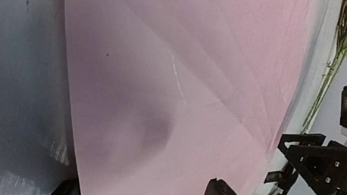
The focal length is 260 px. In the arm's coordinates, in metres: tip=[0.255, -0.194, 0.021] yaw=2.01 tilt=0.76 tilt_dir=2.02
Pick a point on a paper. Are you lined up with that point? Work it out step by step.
Paper: at (198, 35)
Spot straight below the gripper: (116, 164)
Error right in the image ≈ 0.050 m
Error up in the image ≈ 0.047 m
Image right, in the arm's axes = (cos(yaw), sin(yaw)) = (cos(2.01), sin(2.01)) = (-0.425, 0.905)
Image up, in the arm's axes = (-sin(yaw), cos(yaw)) = (-0.905, -0.425)
Move = error right × image right + error up × image up = 0.050 × (-0.425, 0.905) + 0.047 × (-0.905, -0.425) = (-0.064, 0.025) m
Goal = tip + move = (0.255, -0.194) + (-0.064, 0.025) = (0.191, -0.169) m
Length of the move = √((-0.064)² + 0.025²) = 0.069 m
Lined up (within 0.02 m)? 0.069 ≥ 0.02, so no
